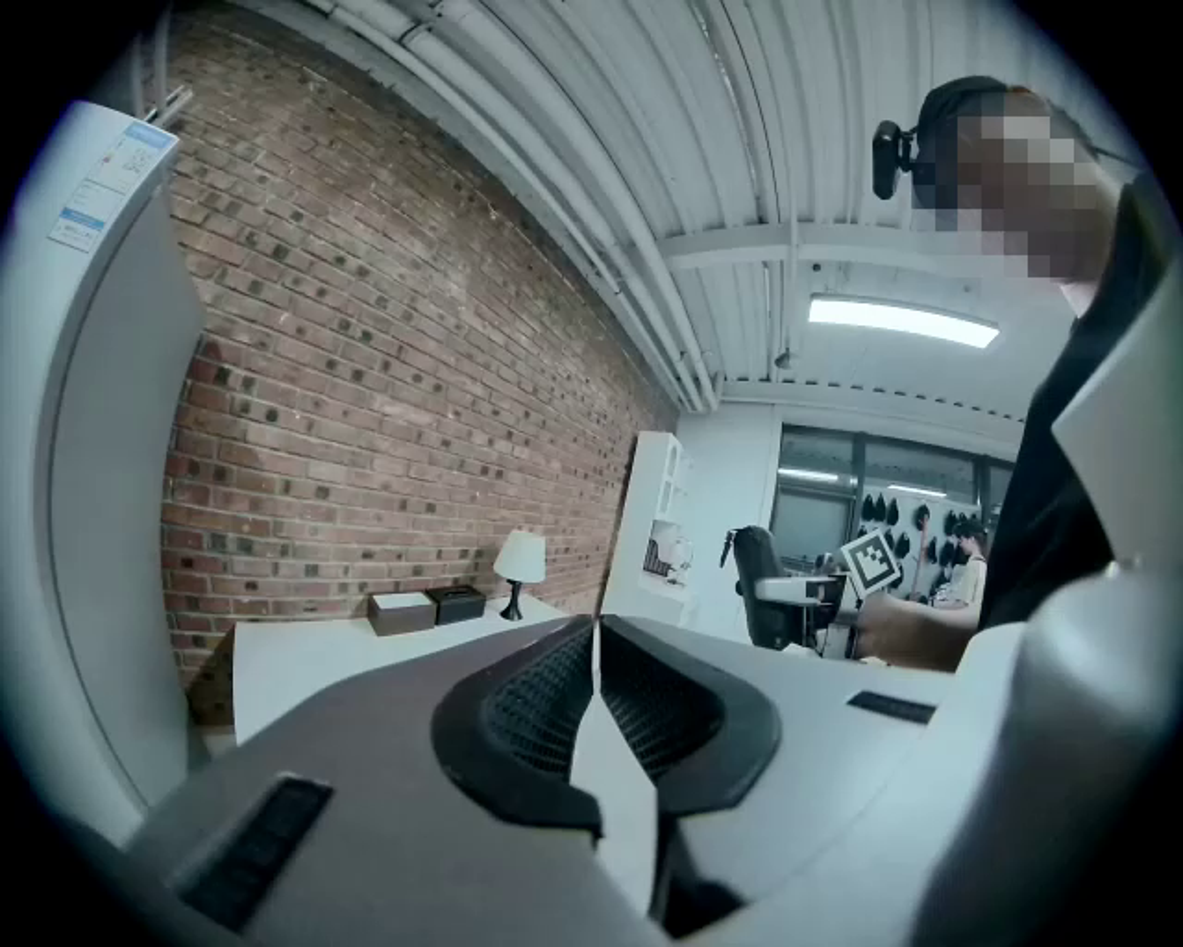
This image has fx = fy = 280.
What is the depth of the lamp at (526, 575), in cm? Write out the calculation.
Real size ≈ 18.3 cm
Endpoints: (498, 575), (544, 575)
Size in pixels = 544 - 498 = 46 px
Distance = focal length · real size / size in pixels = 280 · 18.3 / 46 = 111.4 cm
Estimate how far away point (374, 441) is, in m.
0.735
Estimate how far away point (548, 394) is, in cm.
137.4
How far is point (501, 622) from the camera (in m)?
1.020
